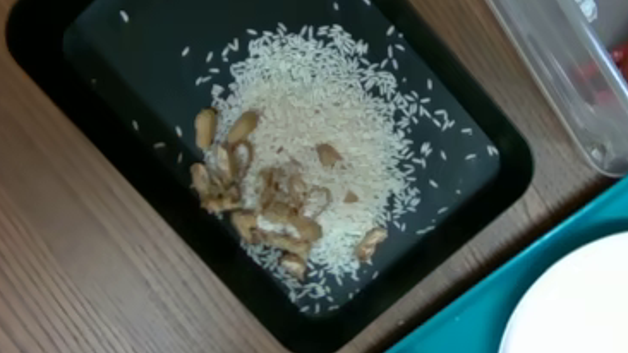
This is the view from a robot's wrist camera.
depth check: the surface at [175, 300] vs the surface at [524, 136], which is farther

surface at [175, 300]

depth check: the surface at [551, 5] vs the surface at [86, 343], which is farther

surface at [86, 343]

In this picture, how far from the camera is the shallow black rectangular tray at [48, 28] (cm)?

35.7

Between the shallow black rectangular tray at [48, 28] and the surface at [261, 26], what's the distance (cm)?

12.8

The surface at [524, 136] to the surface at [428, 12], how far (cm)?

9.7

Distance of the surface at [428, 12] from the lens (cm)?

34.2

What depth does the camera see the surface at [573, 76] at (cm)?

33.0

